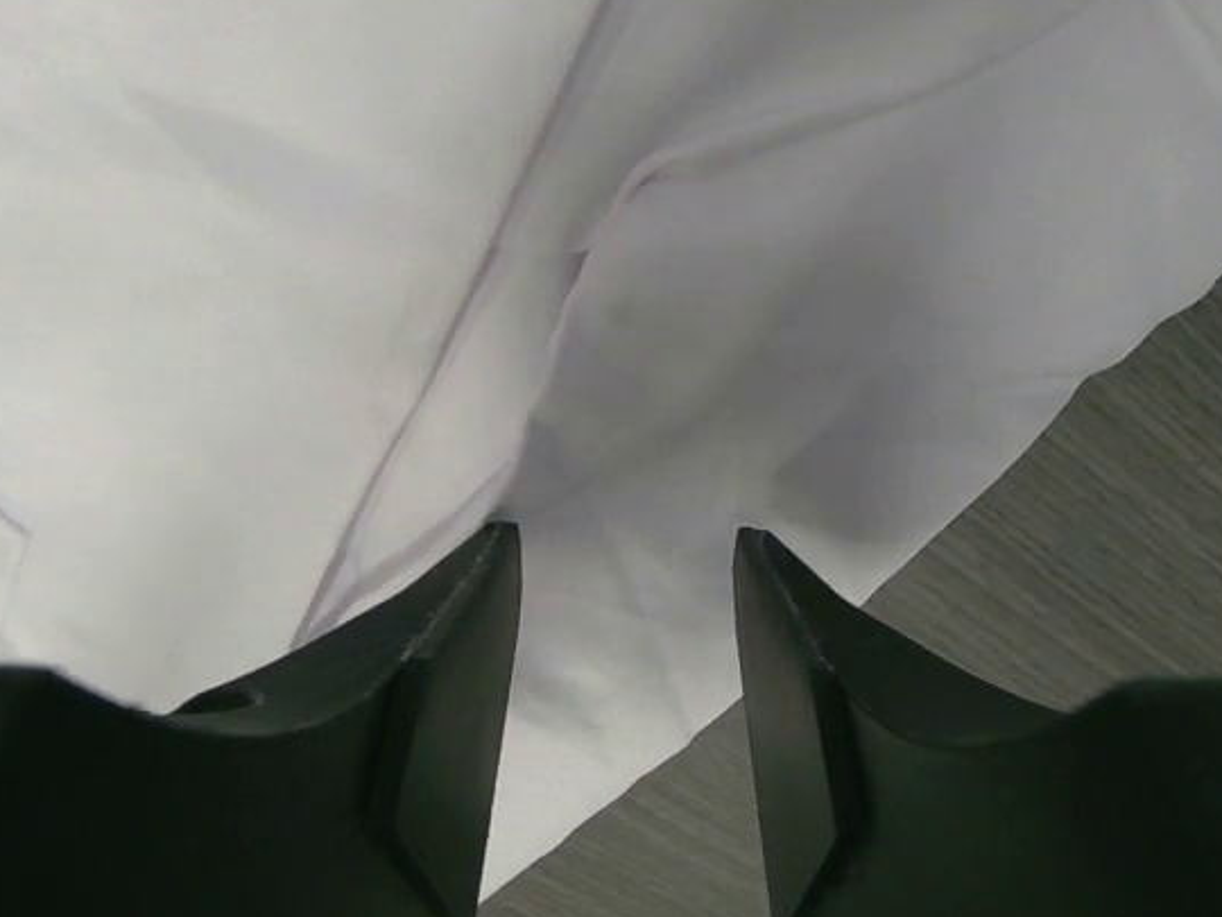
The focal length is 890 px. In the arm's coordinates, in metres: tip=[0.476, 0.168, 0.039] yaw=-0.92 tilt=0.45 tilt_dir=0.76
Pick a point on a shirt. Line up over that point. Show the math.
Shirt: pixel (818, 236)
Spot straight below the gripper: (626, 519)
Error right in the image ~ 0.029 m
Error up in the image ~ 0.051 m
Image right, in the arm's axes = (cos(yaw), sin(yaw)) = (cos(-0.92), sin(-0.92)) = (0.606, -0.796)
Image up, in the arm's axes = (-sin(yaw), cos(yaw)) = (0.796, 0.606)
Move = error right * image right + error up * image up = 0.029 * (0.606, -0.796) + 0.051 * (0.796, 0.606) = (0.058, 0.008) m
New position = tip + move = (0.476, 0.168) + (0.058, 0.008) = (0.534, 0.176) m
Length of the move = sqrt(0.058**2 + 0.008**2) = 0.059 m
Already lined up (within 0.02 m)? 0.059 >= 0.02, so no
